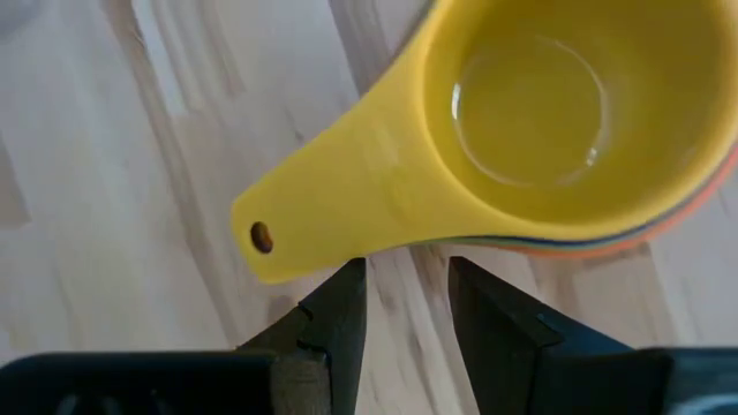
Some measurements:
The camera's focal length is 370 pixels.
true distance the spot at pixel (699, 296) to the spot at pixel (99, 32): 28.4 centimeters
3D dist the spot at pixel (178, 218) to the spot at pixel (296, 73): 8.9 centimeters
the spot at pixel (99, 32) distance from lens: 17.9 centimeters
measured depth of the spot at pixel (699, 296): 14.0 centimeters
more distant of the spot at pixel (155, 27) / the spot at pixel (376, 135): the spot at pixel (155, 27)
range to the spot at pixel (178, 218): 17.8 centimeters
the spot at pixel (296, 73) distance from lens: 16.2 centimeters
depth at the spot at pixel (20, 108): 19.0 centimeters
